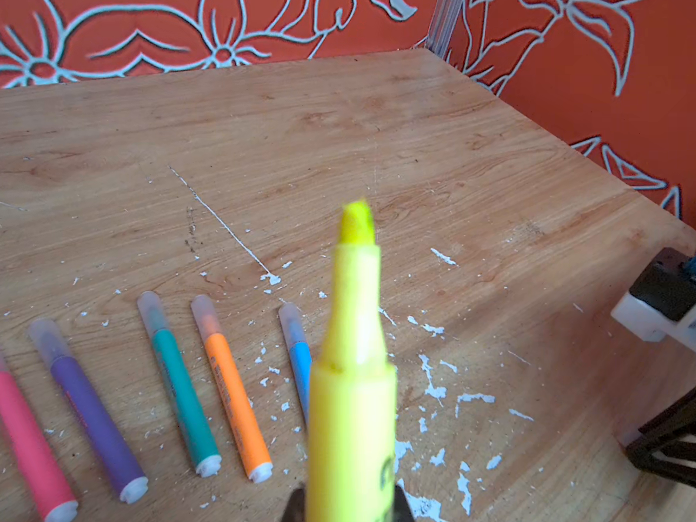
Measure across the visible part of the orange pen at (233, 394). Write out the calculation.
Real size: about 13.5 cm
Edges: (200, 295), (263, 481)
Apparent size = sqrt((263 - 200)^2 + (481 - 295)^2) = 196 px
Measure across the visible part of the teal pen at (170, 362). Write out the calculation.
Real size: about 13.4 cm
Edges: (145, 292), (212, 475)
Apparent size = sqrt((212 - 145)^2 + (475 - 292)^2) = 195 px
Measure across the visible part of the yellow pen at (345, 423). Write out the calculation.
Real size: about 1.4 cm
Edges: (309, 423), (394, 425)
Apparent size = sqrt((394 - 309)^2 + (425 - 423)^2) = 85 px
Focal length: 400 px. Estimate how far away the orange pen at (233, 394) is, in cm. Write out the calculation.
Distance from the camera = focal length * real size / apparent size = 400 * 13.5 / 196 = 27.6 cm
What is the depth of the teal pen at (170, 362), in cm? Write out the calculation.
Distance from the camera = focal length * real size / apparent size = 400 * 13.4 / 195 = 27.5 cm
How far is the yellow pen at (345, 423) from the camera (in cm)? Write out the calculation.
Distance from the camera = focal length * real size / apparent size = 400 * 1.4 / 85 = 6.6 cm
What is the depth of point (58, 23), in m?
0.462
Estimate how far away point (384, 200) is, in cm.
44.2
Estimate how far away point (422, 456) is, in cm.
27.0
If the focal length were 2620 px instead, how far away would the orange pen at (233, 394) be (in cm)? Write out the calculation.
Distance from the camera = focal length * real size / apparent size = 2620 * 13.5 / 196 = 180.5 cm
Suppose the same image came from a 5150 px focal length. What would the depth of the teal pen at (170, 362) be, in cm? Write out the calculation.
Distance from the camera = focal length * real size / apparent size = 5150 * 13.4 / 195 = 353.9 cm
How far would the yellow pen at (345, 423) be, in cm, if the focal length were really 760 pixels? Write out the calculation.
Distance from the camera = focal length * real size / apparent size = 760 * 1.4 / 85 = 12.5 cm
